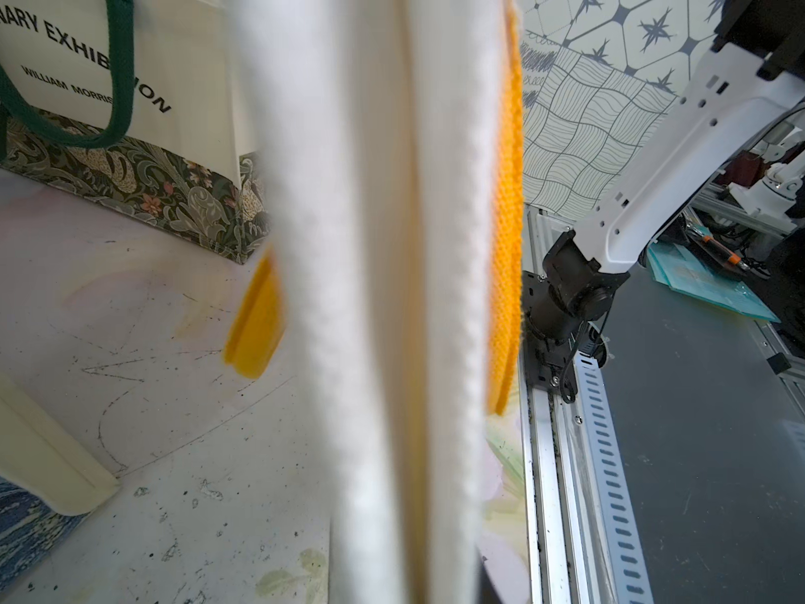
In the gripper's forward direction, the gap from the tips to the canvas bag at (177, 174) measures 0.333 m.
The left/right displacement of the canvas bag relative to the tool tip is 0.279 m to the left.
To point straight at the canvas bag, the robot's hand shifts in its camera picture up.
